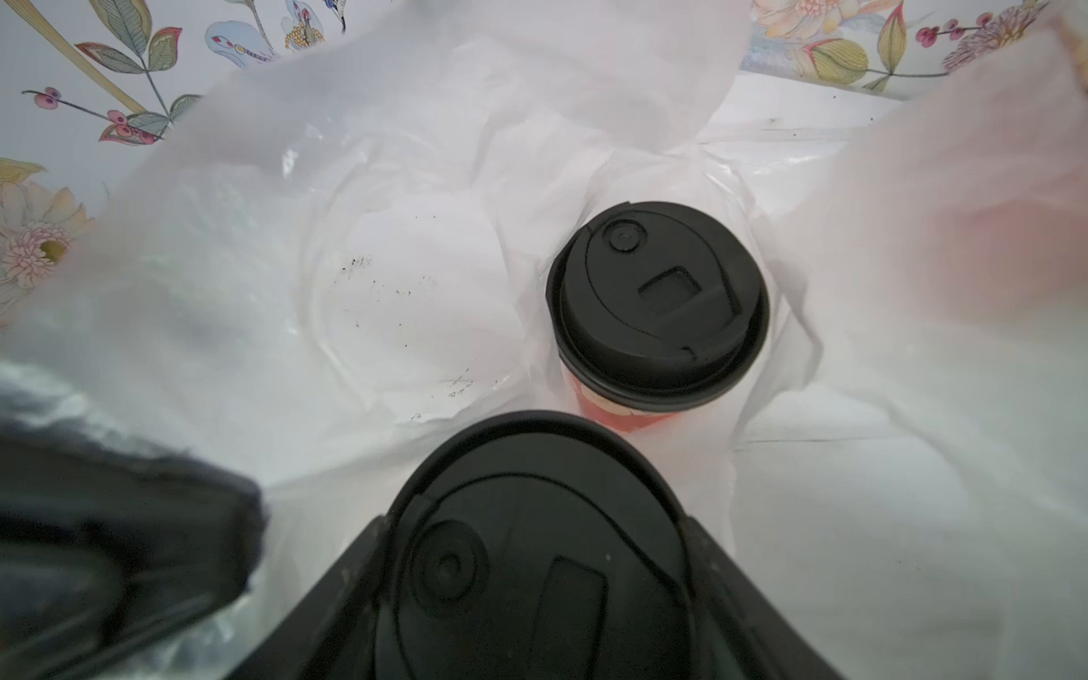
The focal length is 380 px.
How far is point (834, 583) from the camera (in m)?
0.242
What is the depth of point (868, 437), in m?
0.276
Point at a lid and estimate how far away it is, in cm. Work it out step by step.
Pixel: (538, 577)
Edge pixels: (391, 545), (682, 545)
Size in pixels = 682 − 391 = 291 px
Real size ≈ 6.6 cm
Depth = focal length × real size / size in pixels = 380 × 6.6 / 291 = 8.6 cm
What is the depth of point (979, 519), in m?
0.247
